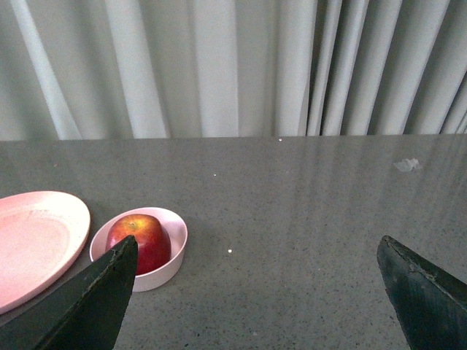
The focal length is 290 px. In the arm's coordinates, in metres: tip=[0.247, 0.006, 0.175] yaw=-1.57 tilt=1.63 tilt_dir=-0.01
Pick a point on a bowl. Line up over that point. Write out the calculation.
Bowl: pixel (148, 281)
Going straight down, the gripper lands: below the image
Error right in the image ≈ -0.112 m
Error up in the image ≈ 0.167 m
Image right, in the arm's axes = (cos(yaw), sin(yaw)) = (cos(-1.57), sin(-1.57)) = (0.001, -1.000)
Image up, in the arm's axes = (-sin(yaw), cos(yaw)) = (1.000, 0.001)
Move = error right * image right + error up * image up = -0.112 * (0.001, -1.000) + 0.167 * (1.000, 0.001) = (0.167, 0.112) m
New position = tip + move = (0.247, 0.006) + (0.167, 0.112) = (0.414, 0.118) m
Length of the move = sqrt(0.167^2 + 0.112^2) = 0.201 m
Lined up before moving (within 0.02 m)? 0.201 >= 0.02, so no
